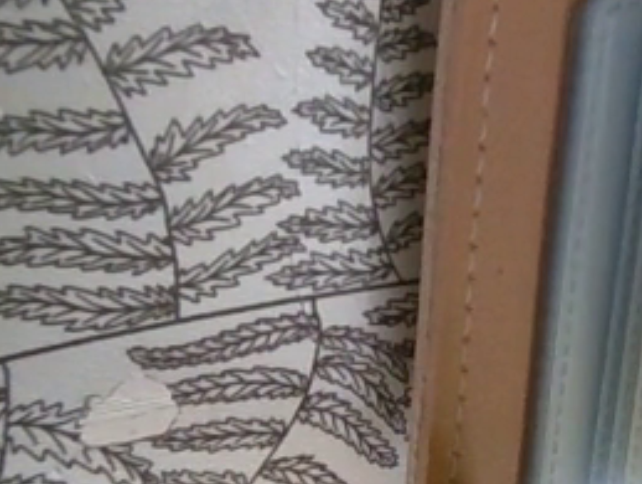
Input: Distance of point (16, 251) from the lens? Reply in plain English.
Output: From the lens, point (16, 251) is about 0.074 meters away.
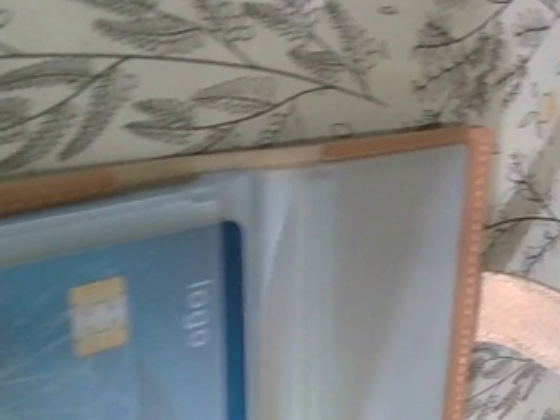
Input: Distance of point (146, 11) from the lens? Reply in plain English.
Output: From the lens, point (146, 11) is about 0.108 meters away.
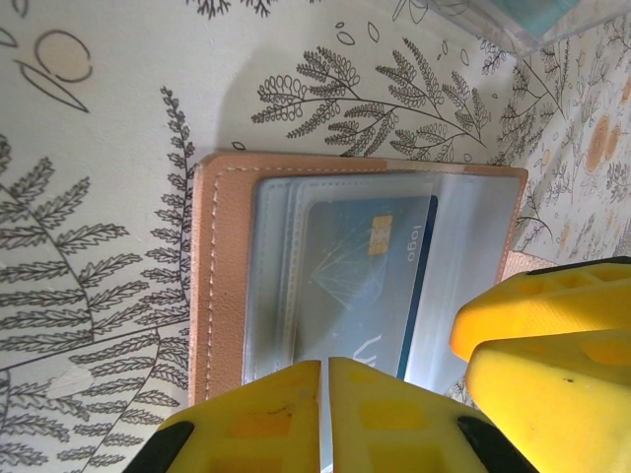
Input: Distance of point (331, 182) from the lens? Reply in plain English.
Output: From the lens, point (331, 182) is about 0.095 meters away.
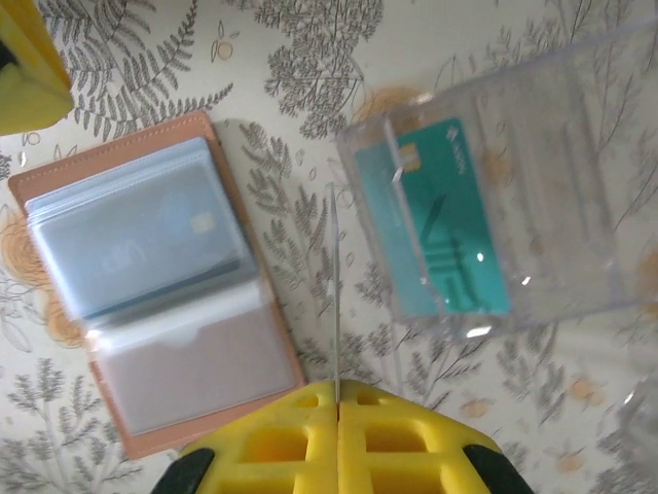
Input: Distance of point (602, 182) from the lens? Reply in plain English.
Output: From the lens, point (602, 182) is about 0.206 meters away.
